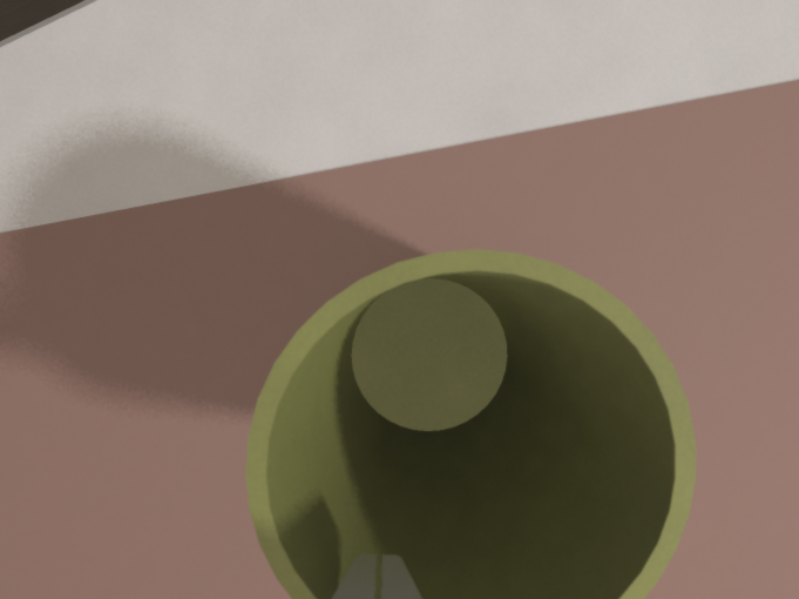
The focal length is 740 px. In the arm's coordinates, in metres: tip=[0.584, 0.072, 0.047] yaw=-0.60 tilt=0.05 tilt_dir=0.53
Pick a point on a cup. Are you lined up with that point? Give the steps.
Cup: at (475, 446)
Spot straight below the gripper: (377, 463)
Gap right in the image ≈ 0.024 m
Gap up in the image ≈ 0.001 m
Image right, in the arm's axes = (cos(yaw), sin(yaw)) = (cos(-0.60), sin(-0.60)) = (0.825, -0.565)
Image up, in the arm's axes = (-sin(yaw), cos(yaw)) = (0.565, 0.825)
Move = gap right · image right + gap up · image up = 0.024 · (0.825, -0.565) + 0.001 · (0.565, 0.825) = (0.020, -0.013) m
Target = tip + move = (0.584, 0.072) + (0.020, -0.013) = (0.604, 0.059) m
Distance to move = √(0.020² + (-0.013)²) = 0.024 m
Lined up (within 0.02 m)? 0.024 ≥ 0.02, so no
